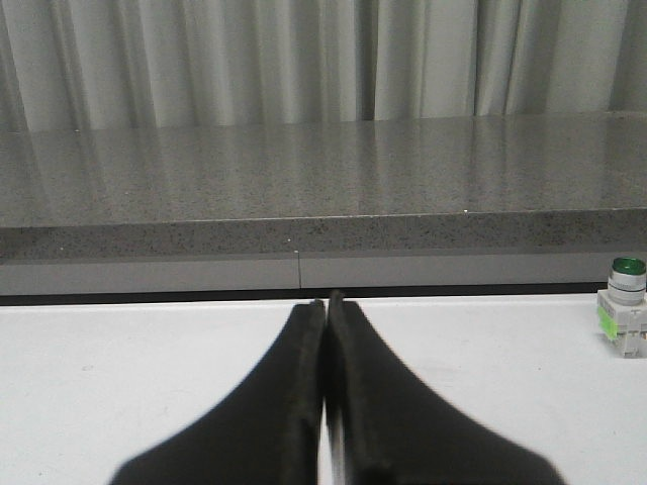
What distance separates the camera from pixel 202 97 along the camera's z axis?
112.4cm

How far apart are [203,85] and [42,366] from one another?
0.784m

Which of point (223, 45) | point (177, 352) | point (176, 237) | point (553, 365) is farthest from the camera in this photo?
point (223, 45)

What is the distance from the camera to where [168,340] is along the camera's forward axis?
0.486m

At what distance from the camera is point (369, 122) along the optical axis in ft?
3.531

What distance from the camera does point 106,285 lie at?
0.554m

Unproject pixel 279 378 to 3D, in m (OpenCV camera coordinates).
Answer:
(-0.008, 0.027, 0.083)

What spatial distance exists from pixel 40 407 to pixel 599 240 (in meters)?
0.531

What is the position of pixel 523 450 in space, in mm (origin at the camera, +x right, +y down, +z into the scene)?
(25, 29, 63)

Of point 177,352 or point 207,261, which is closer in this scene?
point 177,352

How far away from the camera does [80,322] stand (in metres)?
0.526

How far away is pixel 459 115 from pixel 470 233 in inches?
25.34

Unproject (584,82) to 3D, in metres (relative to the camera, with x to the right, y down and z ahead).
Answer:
(0.571, -0.302, 1.097)

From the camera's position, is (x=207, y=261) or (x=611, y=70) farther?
(x=611, y=70)

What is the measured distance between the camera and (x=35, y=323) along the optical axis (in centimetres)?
52.8

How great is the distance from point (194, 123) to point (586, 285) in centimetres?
89.9

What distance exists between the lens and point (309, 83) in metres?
1.104

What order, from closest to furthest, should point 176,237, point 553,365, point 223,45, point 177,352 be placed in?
point 553,365, point 177,352, point 176,237, point 223,45

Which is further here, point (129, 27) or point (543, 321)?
point (129, 27)

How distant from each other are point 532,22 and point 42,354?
103.1 cm

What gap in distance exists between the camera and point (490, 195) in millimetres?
557

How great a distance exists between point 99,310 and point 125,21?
75.2 centimetres

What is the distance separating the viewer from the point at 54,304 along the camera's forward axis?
1.841 feet
